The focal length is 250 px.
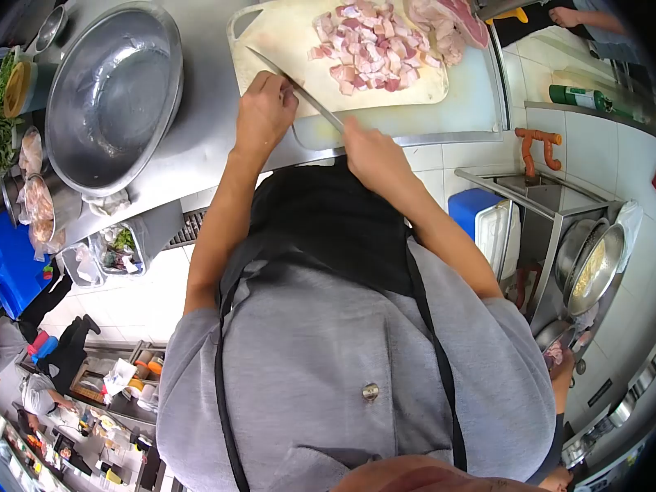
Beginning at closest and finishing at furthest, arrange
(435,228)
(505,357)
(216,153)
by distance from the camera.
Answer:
(505,357) → (435,228) → (216,153)

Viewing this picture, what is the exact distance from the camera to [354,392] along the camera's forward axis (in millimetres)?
151

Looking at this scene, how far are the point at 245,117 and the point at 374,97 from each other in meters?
0.207

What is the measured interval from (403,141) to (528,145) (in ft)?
4.666

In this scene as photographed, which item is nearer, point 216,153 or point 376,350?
point 376,350

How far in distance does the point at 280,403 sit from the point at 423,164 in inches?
53.85

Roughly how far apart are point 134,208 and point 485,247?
1.423m

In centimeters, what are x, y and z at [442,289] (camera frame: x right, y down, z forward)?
(10.6, 3.9, 21.3)

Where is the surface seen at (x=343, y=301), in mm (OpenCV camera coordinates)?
(13, 44, 199)

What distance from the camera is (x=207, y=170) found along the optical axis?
1.372ft

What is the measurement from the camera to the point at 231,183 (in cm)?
31.4

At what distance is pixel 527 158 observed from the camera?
45.85 inches

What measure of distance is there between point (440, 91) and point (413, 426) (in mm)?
466

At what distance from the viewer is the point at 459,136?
16.28 inches

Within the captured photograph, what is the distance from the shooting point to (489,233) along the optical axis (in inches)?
42.18

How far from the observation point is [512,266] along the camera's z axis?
115.1 cm

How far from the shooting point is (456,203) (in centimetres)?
136.6

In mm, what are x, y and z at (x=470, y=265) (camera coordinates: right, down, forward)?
(189, 24, 295)

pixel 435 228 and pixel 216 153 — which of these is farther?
pixel 216 153

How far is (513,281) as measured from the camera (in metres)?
1.511

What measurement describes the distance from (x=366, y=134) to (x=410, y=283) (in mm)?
207

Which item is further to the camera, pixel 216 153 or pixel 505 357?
pixel 216 153

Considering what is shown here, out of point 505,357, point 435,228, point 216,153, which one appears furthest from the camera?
point 216,153
